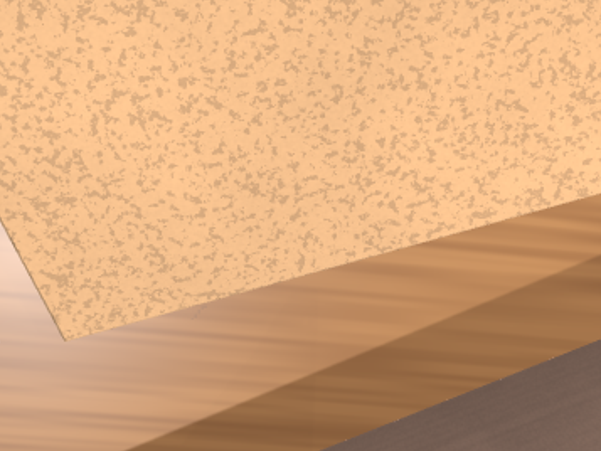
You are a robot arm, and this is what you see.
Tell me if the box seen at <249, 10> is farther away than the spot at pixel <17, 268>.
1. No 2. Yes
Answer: 1. No
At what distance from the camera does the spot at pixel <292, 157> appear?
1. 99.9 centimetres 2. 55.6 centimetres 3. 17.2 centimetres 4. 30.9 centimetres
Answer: 3. 17.2 centimetres
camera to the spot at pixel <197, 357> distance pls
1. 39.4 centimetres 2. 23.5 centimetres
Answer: 2. 23.5 centimetres
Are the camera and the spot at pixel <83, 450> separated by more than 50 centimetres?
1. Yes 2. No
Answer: 2. No
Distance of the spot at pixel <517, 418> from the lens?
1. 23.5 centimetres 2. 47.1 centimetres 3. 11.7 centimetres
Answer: 1. 23.5 centimetres
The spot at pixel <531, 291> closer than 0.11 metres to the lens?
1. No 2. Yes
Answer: 1. No
